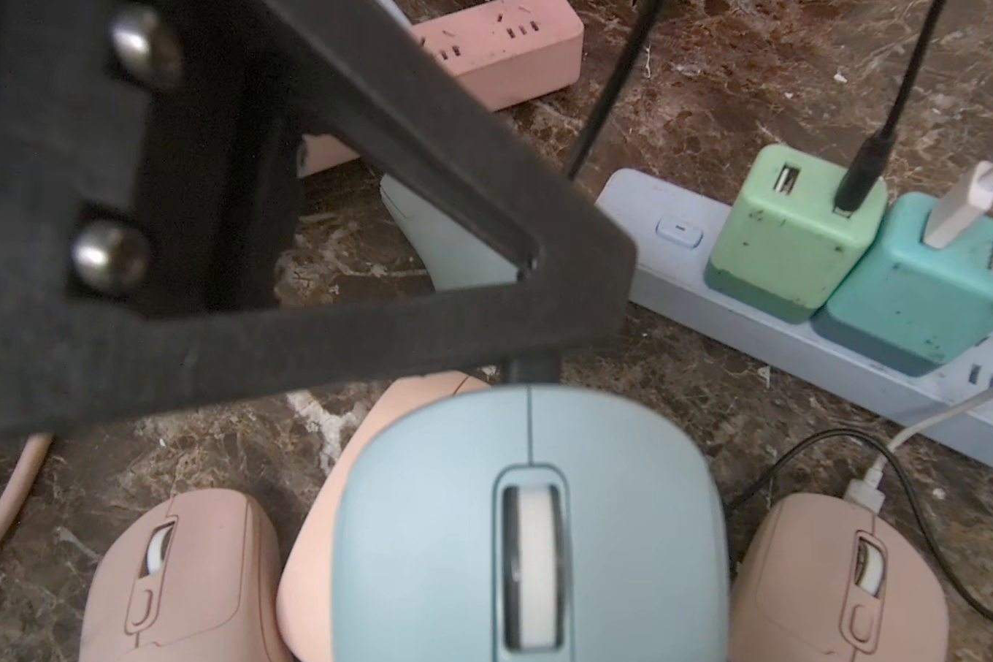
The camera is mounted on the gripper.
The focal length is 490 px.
> Ignore everything else; how wide is the plug near <791, 243>?
3.9 centimeters.
> What's the depth to the plug near <791, 243>?
15.4 centimeters.
